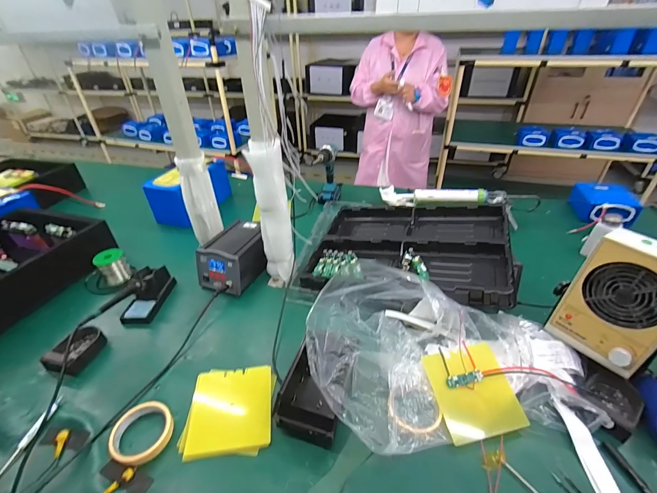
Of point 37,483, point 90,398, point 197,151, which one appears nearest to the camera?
point 37,483

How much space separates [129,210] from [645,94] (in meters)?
2.826

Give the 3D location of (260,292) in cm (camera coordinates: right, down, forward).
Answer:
(-17.3, 11.7, 80.7)

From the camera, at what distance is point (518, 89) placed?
225.2 centimetres

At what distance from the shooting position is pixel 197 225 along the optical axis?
805 millimetres

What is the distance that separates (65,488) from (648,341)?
913 millimetres

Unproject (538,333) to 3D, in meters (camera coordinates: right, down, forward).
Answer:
(0.425, 0.176, 0.639)

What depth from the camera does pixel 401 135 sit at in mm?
1556

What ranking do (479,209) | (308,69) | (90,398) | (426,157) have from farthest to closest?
(308,69)
(426,157)
(479,209)
(90,398)

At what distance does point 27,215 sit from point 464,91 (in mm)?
2580

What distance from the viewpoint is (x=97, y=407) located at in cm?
56.7

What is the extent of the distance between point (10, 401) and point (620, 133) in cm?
244.8

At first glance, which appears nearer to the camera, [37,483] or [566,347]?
[37,483]

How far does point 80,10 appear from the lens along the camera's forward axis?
604 millimetres

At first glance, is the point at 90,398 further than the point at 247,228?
No

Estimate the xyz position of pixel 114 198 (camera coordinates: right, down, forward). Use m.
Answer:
(-1.025, -0.229, 1.515)

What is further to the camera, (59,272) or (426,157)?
(426,157)

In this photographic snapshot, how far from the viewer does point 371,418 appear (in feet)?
1.605

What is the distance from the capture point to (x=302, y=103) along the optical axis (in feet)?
8.938

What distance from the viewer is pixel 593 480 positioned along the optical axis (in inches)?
17.96

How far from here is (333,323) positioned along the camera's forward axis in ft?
1.954

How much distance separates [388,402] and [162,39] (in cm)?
77.3

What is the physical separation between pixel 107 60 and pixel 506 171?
284.0cm
